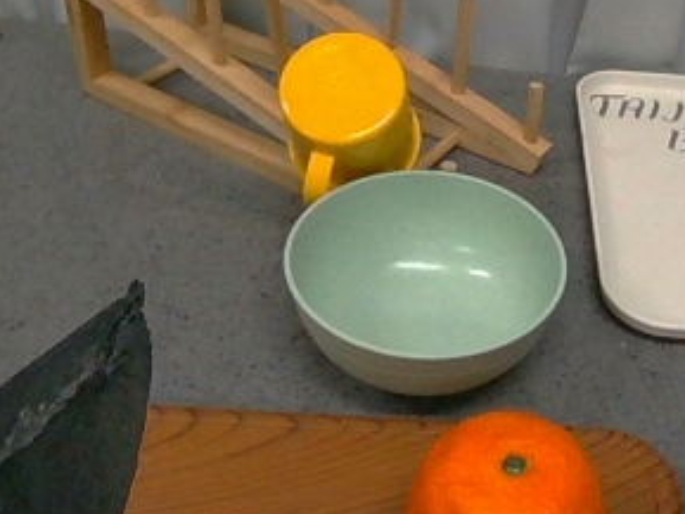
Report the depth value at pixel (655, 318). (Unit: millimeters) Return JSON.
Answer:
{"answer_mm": 501}
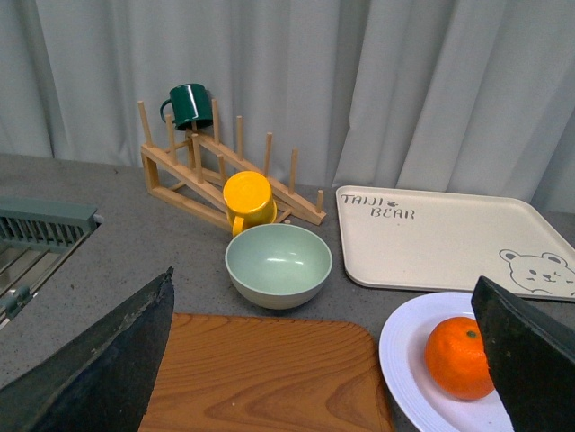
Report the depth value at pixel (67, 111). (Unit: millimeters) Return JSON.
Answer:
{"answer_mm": 710}
